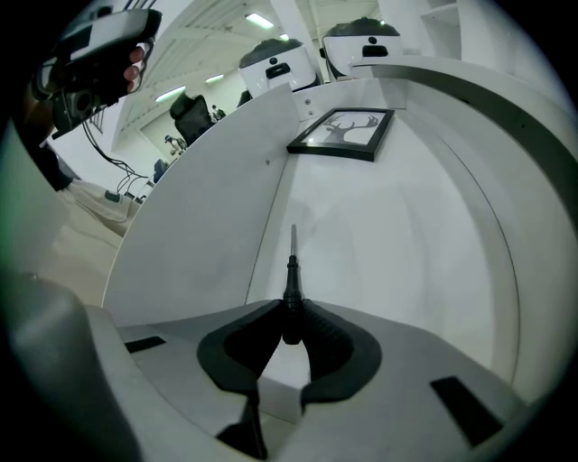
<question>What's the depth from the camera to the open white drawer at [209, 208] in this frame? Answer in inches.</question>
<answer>3.8 inches</answer>
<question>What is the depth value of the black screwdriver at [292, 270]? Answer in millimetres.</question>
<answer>122 millimetres</answer>
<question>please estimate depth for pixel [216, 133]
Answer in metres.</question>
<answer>0.097 metres</answer>
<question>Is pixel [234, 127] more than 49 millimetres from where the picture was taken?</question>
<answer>yes</answer>
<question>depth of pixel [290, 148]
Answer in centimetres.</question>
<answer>21.9 centimetres</answer>
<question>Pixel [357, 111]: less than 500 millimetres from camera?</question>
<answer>yes</answer>
